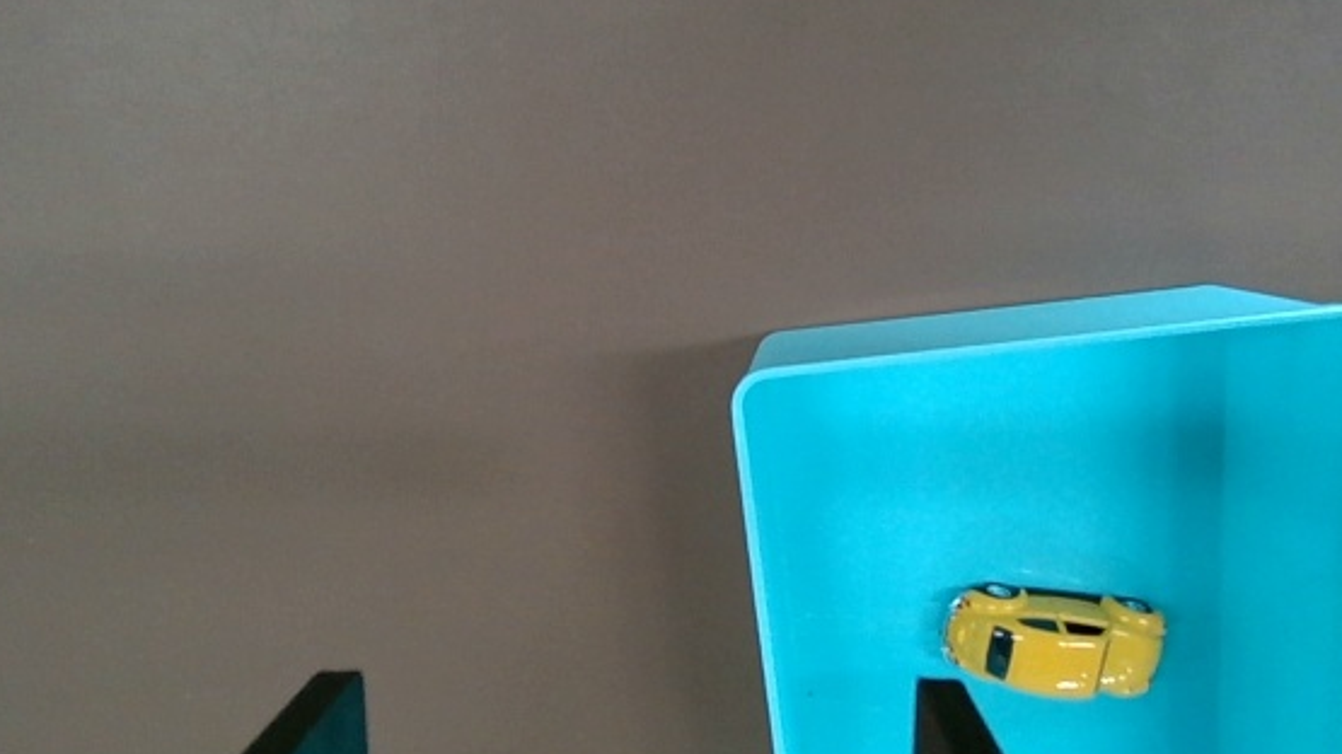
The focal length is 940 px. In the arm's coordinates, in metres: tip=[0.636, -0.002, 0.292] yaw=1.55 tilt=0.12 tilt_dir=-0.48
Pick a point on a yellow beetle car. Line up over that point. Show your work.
Yellow beetle car: at (1050, 644)
Going straight down, the gripper lands at: (713, 347)
Gap right in the picture ≈ 0.161 m
Gap up in the picture ≈ -0.141 m
Picture right, in the arm's axes = (cos(yaw), sin(yaw)) = (cos(1.55), sin(1.55)) = (0.021, 1.000)
Picture up, in the arm's axes = (-sin(yaw), cos(yaw)) = (-1.000, 0.021)
Move = gap right × picture right + gap up × picture up = 0.161 × (0.021, 1.000) + (-0.141) × (-1.000, 0.021) = (0.144, 0.158) m
New position = tip + move = (0.636, -0.002) + (0.144, 0.158) = (0.780, 0.156) m
Length of the move = √(0.144² + 0.158²) = 0.214 m
Lined up to begin with (within 0.02 m)? 0.214 ≥ 0.02, so no
